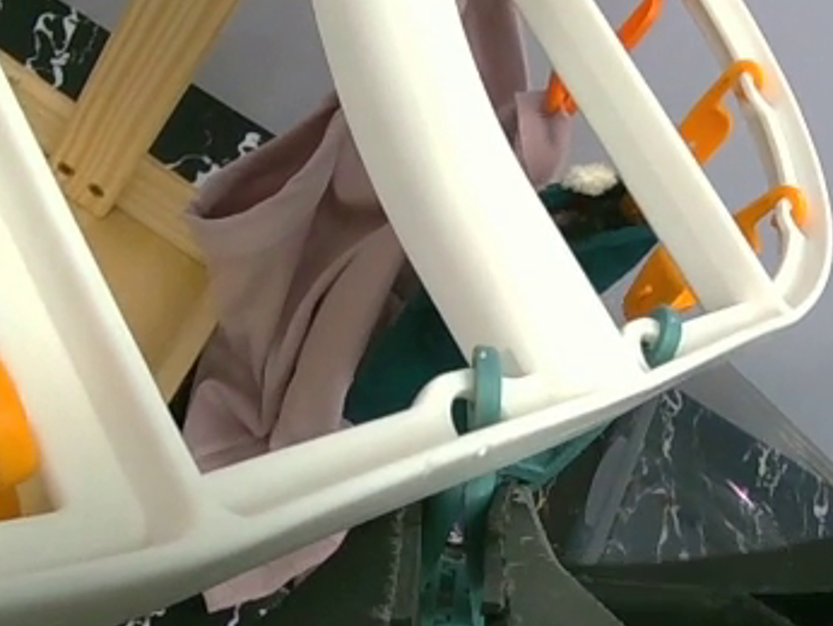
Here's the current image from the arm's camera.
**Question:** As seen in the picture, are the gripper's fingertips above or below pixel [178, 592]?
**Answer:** above

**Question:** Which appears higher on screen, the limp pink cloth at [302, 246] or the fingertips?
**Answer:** the limp pink cloth at [302, 246]

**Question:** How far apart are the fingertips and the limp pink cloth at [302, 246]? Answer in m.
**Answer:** 0.365 m

